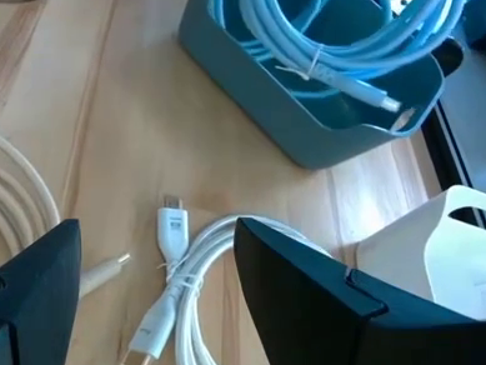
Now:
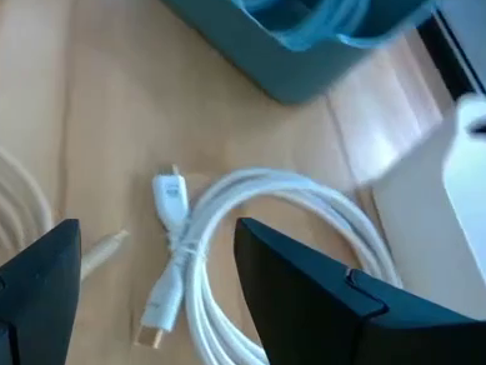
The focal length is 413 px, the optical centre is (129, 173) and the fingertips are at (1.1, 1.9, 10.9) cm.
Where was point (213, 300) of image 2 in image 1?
[200, 336]
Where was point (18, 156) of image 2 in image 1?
[34, 164]
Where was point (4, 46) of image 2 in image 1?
[35, 57]
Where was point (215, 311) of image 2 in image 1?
[201, 347]
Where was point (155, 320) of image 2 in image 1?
[144, 346]
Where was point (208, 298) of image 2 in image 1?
[195, 332]
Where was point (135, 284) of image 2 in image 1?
[129, 309]
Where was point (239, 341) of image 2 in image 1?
out of view
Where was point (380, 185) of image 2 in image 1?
[364, 250]
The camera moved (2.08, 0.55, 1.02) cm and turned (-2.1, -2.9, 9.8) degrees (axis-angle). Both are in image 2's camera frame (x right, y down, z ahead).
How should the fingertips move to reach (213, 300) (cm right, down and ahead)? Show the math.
Match in image 1: (200, 336)
Lens distortion: small
Corrected for the turn = (200, 336) rotated by (2.1, 2.9, -9.8) degrees = (246, 304)
Parallax in x = 246 - 213 = 33 px
Pixels from centre = 246 - 129 = 117 px
Depth = (focal length * move right - pixels from centre * move ahead) / parallax = (413 * 2.08 - 117 * 1.02) / 33 = (859.04 - 119.34) / 33 = 739.7 / 33 = 22.4 cm
Right of the camera = (x - centre x) * depth / focal length = (213 - 129) * 22.4 / 413 = 4.6 cm
Down from the camera = (y - centre y) * depth / focal length = (300 - 173) * 22.4 / 413 = 6.9 cm
Offset = (right, down, depth) - fingertips = (4.6, 6.9, 22.4) - (1.1, 1.9, 10.9) = (3.5, 5.0, 11.5) cm
Between the fingers? no
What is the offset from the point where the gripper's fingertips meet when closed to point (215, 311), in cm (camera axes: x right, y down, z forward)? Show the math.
Match in image 1: (201, 347)
Lens distortion: small
Corrected for the turn = (201, 347) rotated by (2.1, 2.9, -9.8) degrees = (249, 315)
Parallax in x = 249 - 215 = 34 px
Pixels from centre = 249 - 129 = 120 px
Depth = (focal length * move right - pixels from centre * move ahead) / parallax = (413 * 2.08 - 120 * 1.02) / 34 = (859.04 - 122.4) / 34 = 736.64 / 34 = 21.7 cm
Right of the camera = (x - centre x) * depth / focal length = (215 - 129) * 21.7 / 413 = 4.5 cm
Down from the camera = (y - centre y) * depth / focal length = (311 - 173) * 21.7 / 413 = 7.3 cm
Offset = (right, down, depth) - fingertips = (4.5, 7.3, 21.7) - (1.1, 1.9, 10.9) = (3.4, 5.4, 10.8) cm
Between the fingers? no
